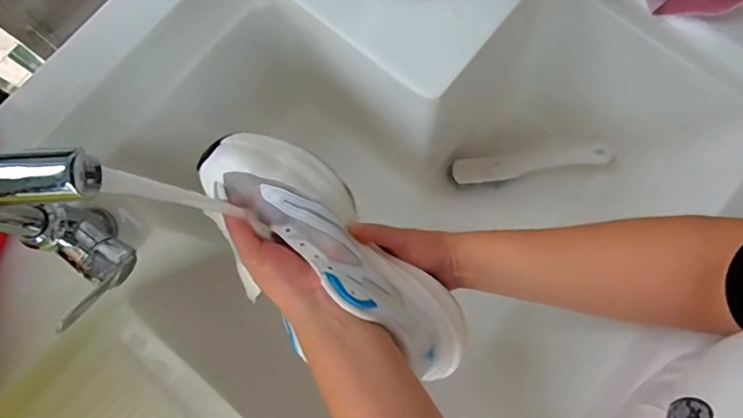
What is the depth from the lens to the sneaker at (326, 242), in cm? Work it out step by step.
Edges: (216, 140), (462, 353)
Real size across the line of sight ≈ 27.2 cm
Size in pixels = sqrt((462 - 216)^2 + (353 - 140)^2) = 325 px
Focal length ≈ 490 px
Depth = focal length * real size / size in pixels = 490 * 27.2 / 325 = 41.0 cm
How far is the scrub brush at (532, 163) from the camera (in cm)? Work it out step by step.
Edges: (451, 174), (613, 153)
Real size across the line of sight ≈ 21.9 cm
Size in pixels = sqrt((613 - 451)^2 + (174 - 153)^2) = 163 px
Depth = focal length * real size / size in pixels = 490 * 21.9 / 163 = 65.8 cm
